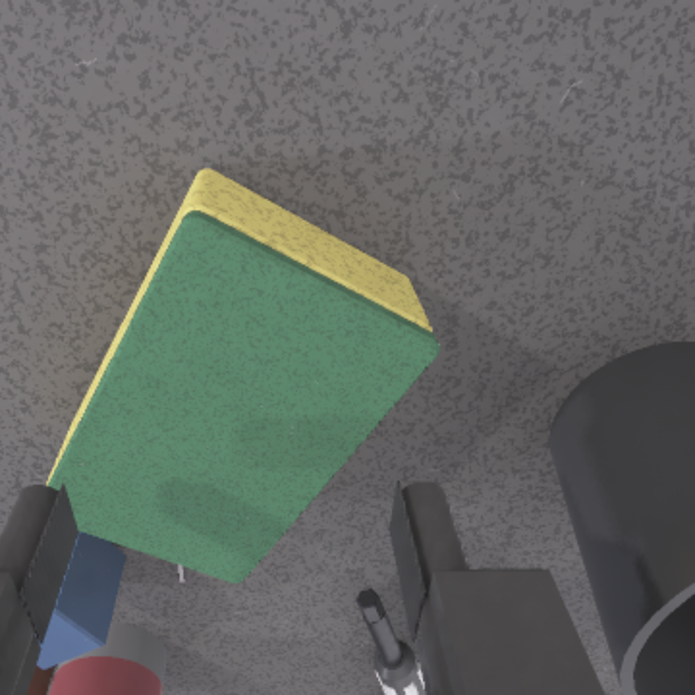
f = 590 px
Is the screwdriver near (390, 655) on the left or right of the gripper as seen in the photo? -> right
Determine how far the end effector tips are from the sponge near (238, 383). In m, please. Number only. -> 0.029
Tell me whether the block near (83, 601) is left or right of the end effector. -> left
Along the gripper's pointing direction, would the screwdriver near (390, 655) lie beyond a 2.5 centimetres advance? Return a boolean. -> true
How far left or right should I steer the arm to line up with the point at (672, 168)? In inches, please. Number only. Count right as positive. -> +4.4
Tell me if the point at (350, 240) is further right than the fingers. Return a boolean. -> true
